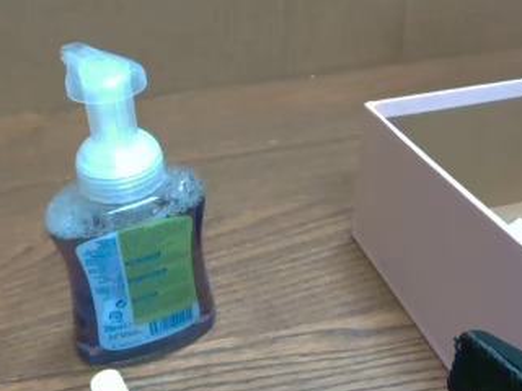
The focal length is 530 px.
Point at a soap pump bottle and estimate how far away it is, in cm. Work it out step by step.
Position in the image: (123, 215)
Endpoints: (48, 208), (204, 195)
Apparent span = sqrt((204 - 48)**2 + (208 - 195)**2) = 157 px
Physical span ~ 7.8 cm
Distance from the camera = focal length * physical span / apparent span = 530 * 7.8 / 157 = 26.3 cm
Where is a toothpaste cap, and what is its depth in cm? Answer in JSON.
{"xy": [108, 388], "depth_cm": 26.3}
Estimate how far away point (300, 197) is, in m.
0.424
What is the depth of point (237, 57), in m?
0.620
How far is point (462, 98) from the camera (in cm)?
33.7
